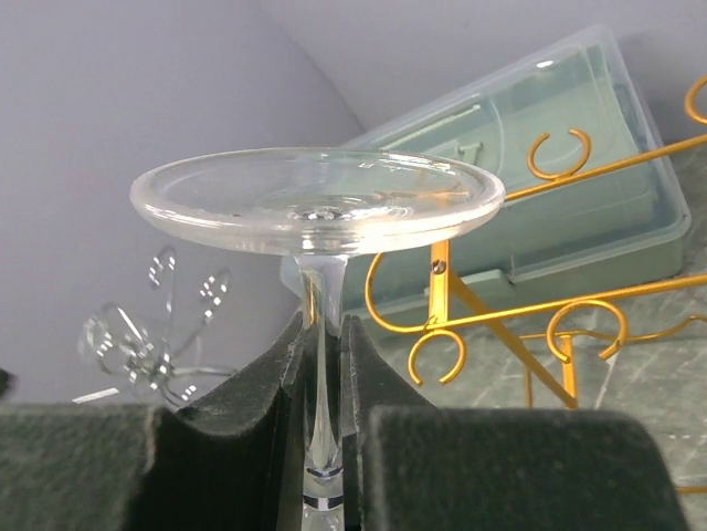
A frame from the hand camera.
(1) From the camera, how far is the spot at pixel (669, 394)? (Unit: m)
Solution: 0.473 metres
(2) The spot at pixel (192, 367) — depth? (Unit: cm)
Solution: 76.4 centimetres
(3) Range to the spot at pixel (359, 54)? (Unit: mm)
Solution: 740 millimetres
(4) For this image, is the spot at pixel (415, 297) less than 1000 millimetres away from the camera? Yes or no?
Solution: yes
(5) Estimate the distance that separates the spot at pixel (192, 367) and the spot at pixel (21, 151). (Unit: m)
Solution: 0.388 metres
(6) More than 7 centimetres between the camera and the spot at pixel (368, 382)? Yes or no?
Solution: yes
